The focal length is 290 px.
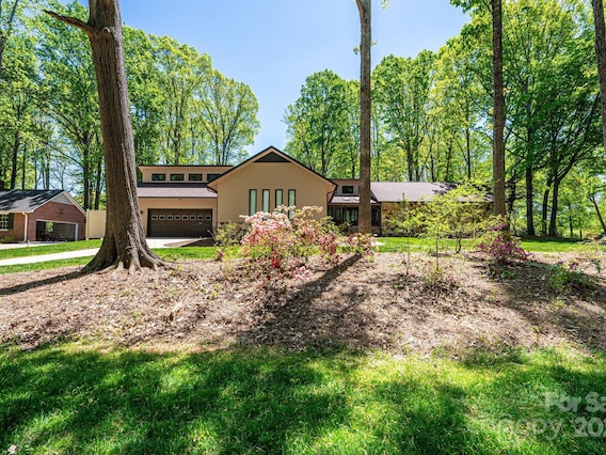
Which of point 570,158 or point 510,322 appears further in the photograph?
point 570,158

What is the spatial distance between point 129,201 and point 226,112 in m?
29.6

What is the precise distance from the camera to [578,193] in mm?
21343

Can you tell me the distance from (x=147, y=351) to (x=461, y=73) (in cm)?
2692

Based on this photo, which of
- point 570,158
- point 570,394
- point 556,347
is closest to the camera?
point 570,394

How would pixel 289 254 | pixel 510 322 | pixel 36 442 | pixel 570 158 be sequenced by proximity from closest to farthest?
pixel 36 442
pixel 510 322
pixel 289 254
pixel 570 158

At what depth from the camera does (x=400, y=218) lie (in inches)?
809

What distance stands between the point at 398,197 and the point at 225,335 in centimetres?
2016

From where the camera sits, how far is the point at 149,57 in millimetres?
27198

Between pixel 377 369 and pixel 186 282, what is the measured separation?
376cm

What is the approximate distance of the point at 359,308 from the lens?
4.10 metres

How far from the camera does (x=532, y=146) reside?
17542mm

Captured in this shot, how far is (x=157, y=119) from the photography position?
90.9ft

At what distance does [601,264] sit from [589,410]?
19.5 ft

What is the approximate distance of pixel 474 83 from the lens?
857 inches

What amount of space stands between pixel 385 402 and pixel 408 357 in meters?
0.90

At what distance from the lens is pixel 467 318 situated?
3783 mm

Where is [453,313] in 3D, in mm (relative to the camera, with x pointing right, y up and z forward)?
(2118, -1201, 3955)

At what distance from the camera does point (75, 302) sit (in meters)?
4.44

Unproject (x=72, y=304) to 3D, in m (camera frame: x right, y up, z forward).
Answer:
(-3.38, -1.14, 4.38)

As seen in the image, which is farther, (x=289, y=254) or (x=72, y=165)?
(x=72, y=165)

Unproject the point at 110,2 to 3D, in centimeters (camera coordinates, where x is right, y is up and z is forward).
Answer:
(-374, 438, 578)

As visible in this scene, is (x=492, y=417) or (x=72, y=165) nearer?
(x=492, y=417)
